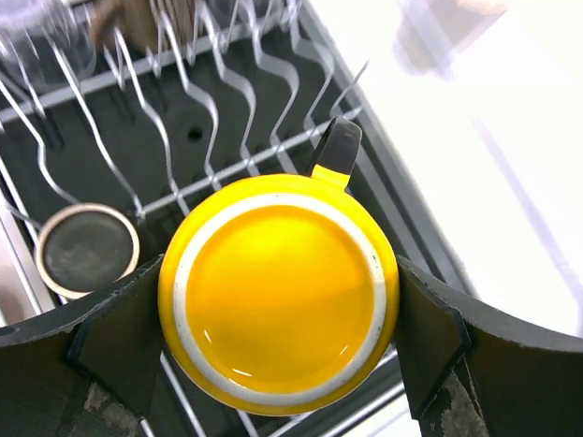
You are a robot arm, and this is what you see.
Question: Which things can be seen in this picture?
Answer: There is a yellow mug-like object, a wire rack, a small round item with a dark centre, some blurry items at the top, a pale surface and dark gripper fingers.

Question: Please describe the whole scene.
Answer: A gripper with dark fingers is around a round yellow object that looks like an upside-down mug with a black handle. Below it is a wavy metal wire rack on a dark base, holding a small round item and some blurry things near the top. A bright, pale surface fills the right side.

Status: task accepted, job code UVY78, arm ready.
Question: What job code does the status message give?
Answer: UVY78

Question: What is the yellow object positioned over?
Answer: The yellow object is over a metal wire rack with a dark base.

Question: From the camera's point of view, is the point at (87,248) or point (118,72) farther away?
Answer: Point (118,72)

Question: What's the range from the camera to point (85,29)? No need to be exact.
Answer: 0.28 m

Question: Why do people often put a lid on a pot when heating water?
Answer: A lid keeps heat and steam in, so the water boils sooner.

